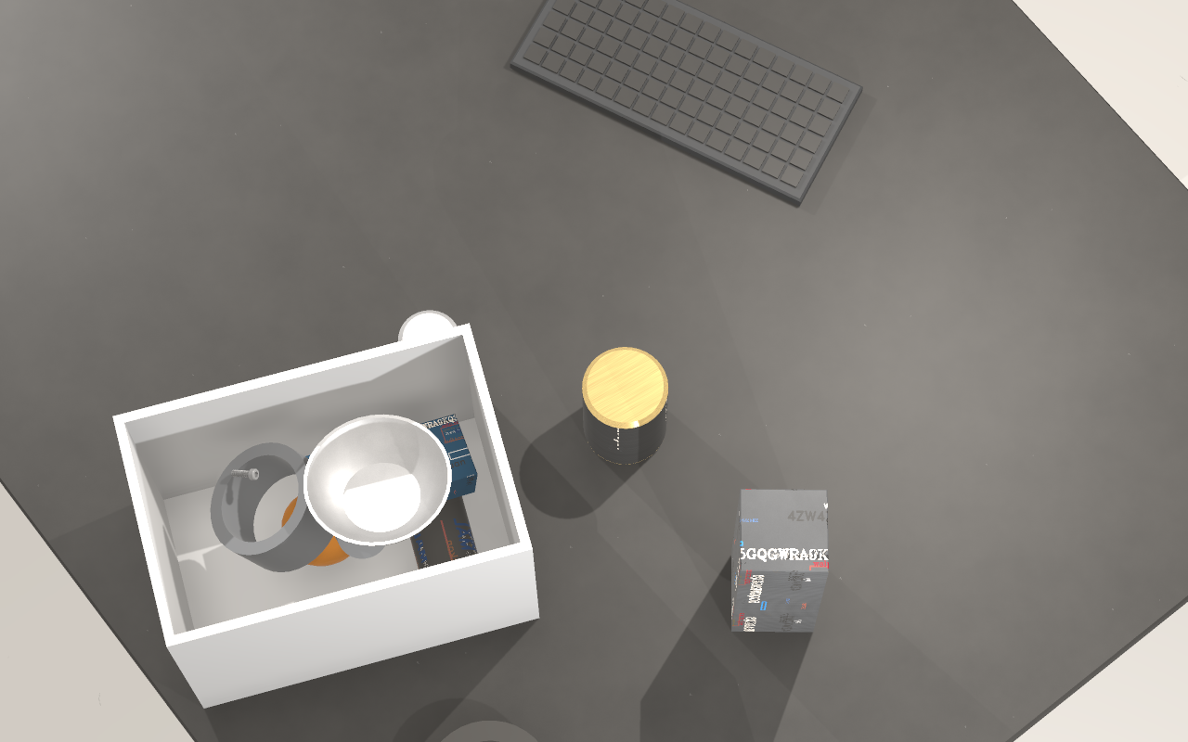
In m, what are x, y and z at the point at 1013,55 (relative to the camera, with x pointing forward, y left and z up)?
(2.699, -0.391, 0.295)

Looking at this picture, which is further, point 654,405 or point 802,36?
point 802,36

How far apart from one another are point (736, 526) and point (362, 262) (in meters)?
0.453

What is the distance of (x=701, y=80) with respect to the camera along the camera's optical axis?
2.678 m

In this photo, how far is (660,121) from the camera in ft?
8.729

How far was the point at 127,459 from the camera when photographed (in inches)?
92.26

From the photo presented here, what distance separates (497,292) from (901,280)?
0.366 metres

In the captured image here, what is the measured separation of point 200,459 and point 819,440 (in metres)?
0.546

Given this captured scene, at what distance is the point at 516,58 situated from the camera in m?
2.686

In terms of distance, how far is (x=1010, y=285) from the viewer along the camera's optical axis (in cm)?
262.3

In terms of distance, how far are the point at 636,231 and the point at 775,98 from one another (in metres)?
0.181

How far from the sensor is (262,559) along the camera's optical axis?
94.08 inches

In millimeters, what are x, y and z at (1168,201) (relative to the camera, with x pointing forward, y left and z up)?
(2649, -525, 155)

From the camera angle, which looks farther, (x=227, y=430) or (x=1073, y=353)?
(x=1073, y=353)

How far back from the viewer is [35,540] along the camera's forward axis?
3.209 metres

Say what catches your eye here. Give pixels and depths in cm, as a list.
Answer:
- bolt (246, 474): 240.6 cm
- can (625, 405): 247.1 cm

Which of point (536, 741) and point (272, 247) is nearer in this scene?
point (536, 741)

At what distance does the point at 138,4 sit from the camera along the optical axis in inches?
107.22
